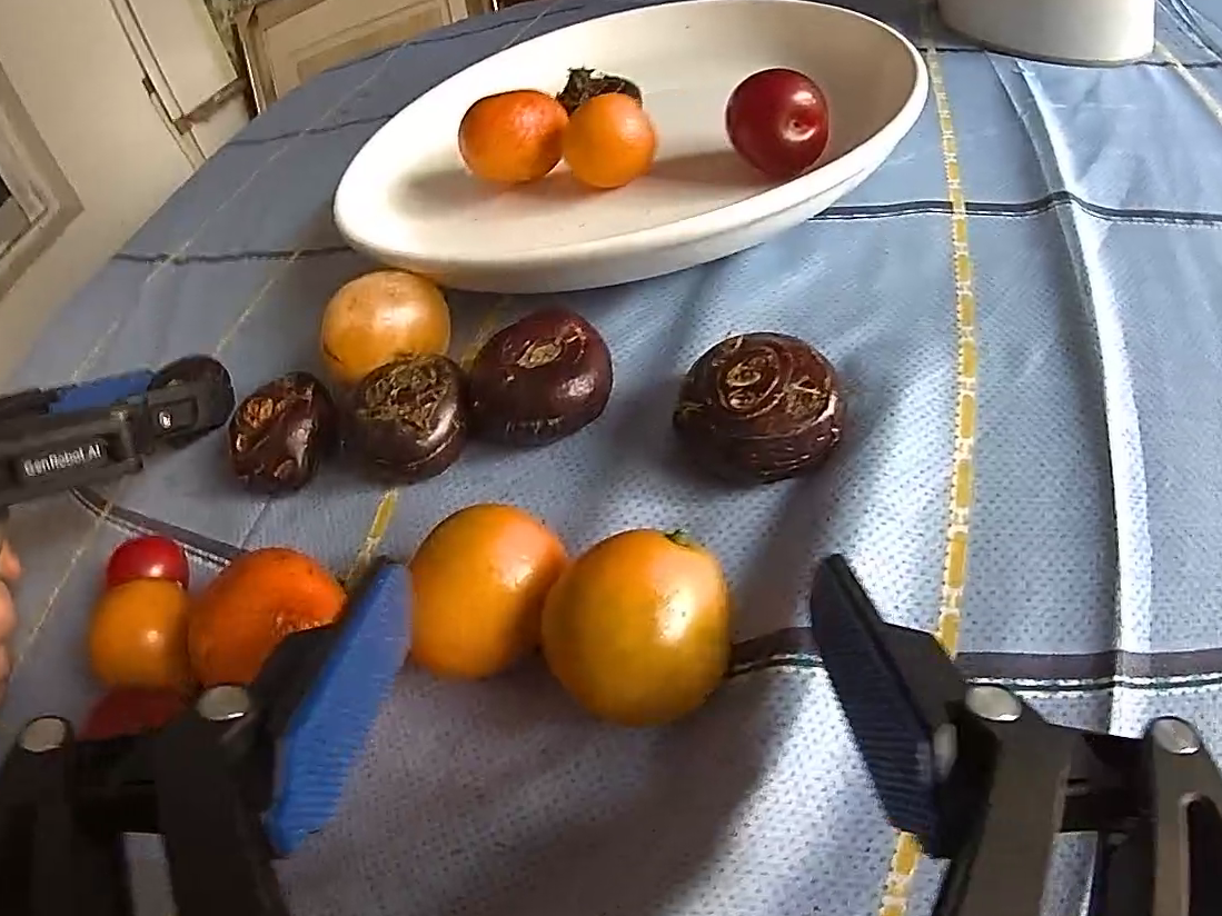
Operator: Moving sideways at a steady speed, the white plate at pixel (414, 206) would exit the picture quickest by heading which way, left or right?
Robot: left
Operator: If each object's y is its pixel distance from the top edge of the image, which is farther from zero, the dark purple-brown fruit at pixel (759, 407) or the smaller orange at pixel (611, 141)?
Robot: the dark purple-brown fruit
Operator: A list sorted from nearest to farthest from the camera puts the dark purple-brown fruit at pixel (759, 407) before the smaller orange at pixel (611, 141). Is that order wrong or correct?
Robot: correct
